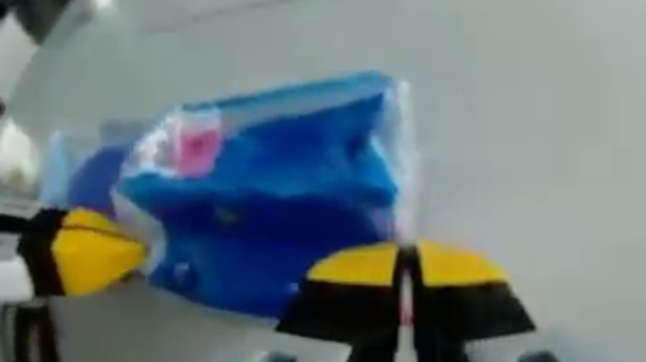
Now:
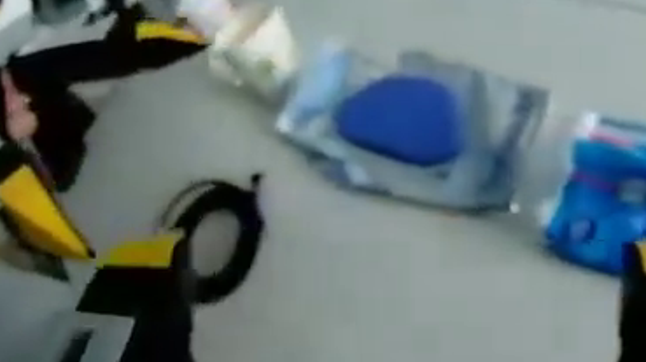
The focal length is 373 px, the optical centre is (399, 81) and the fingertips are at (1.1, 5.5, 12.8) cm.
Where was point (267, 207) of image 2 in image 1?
[52, 312]
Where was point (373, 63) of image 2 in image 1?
[86, 143]
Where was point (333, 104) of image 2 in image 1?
[67, 193]
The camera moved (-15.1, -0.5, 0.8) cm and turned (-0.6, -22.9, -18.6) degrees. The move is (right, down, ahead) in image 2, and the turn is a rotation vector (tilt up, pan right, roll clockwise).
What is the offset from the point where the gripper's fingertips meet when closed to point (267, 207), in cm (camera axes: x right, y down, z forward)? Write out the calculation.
In image 1: (52, 312)
Lens distortion: too large to triangulate
Estimated depth ≈ 27.4 cm
Right of the camera ≈ -10.6 cm
Down from the camera ≈ 10.1 cm
Offset = (right, down, depth) - fingertips = (-10.6, 10.1, 27.4) - (1.1, 5.5, 12.8) = (-11.7, 4.6, 14.6) cm
Would the fingertips close on that exact spot? no
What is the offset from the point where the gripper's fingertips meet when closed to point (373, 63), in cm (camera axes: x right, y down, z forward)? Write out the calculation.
In image 1: (86, 143)
Lens distortion: too large to triangulate
Estimated depth ≈ 34.1 cm
Right of the camera = (x - centre x) × depth / focal length = (373 - 399) × 34.1 / 373 = -2.4 cm
Down from the camera = (y - centre y) × depth / focal length = (63 - 81) × 34.1 / 373 = -1.6 cm
Offset = (right, down, depth) - fingertips = (-2.4, -1.6, 34.1) - (1.1, 5.5, 12.8) = (-3.5, -7.1, 21.3) cm
Would the fingertips close on that exact spot? no
